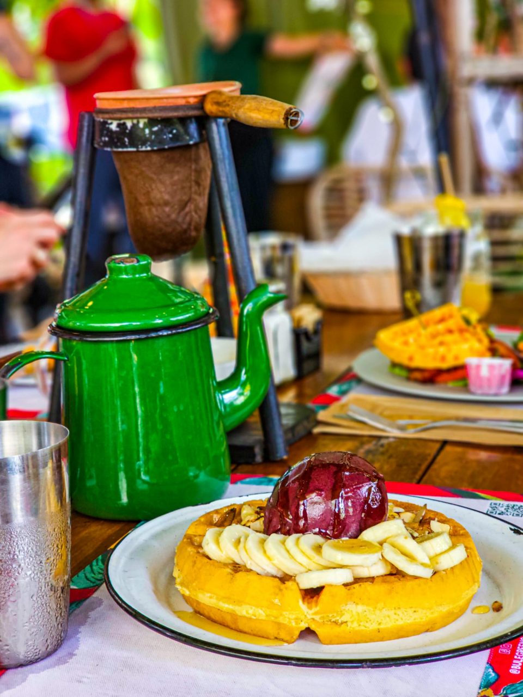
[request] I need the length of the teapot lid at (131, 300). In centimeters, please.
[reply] 9.7 cm
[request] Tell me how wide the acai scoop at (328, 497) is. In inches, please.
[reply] 2.7 in
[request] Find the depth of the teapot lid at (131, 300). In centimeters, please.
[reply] 87.6 cm
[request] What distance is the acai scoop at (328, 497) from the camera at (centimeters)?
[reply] 75.9 cm
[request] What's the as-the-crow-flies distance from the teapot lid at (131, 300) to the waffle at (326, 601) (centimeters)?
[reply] 26.1 cm
